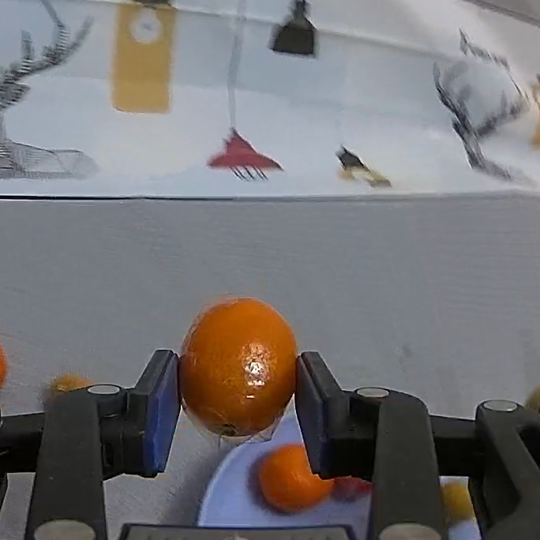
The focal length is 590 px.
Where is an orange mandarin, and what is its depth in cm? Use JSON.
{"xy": [238, 362], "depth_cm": 14.3}
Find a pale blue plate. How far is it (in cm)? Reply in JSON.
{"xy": [231, 492], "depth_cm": 27.1}
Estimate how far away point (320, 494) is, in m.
0.271
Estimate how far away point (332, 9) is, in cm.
62.6
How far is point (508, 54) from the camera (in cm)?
74.5
